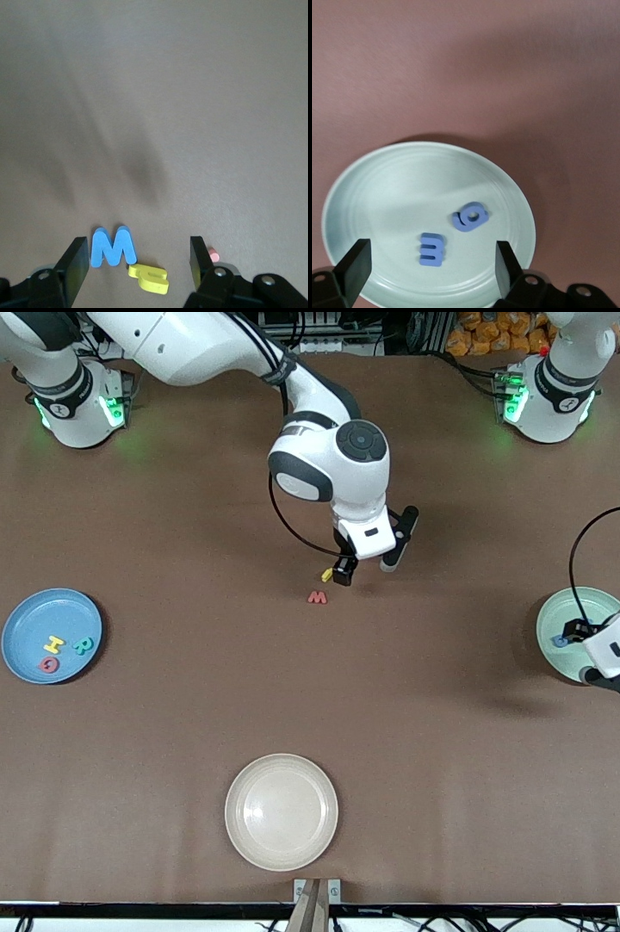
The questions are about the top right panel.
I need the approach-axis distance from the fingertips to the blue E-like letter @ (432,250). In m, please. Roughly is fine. 0.09 metres
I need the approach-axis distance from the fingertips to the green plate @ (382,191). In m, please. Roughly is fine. 0.09 metres
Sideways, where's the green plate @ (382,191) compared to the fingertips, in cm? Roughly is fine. left 6 centimetres
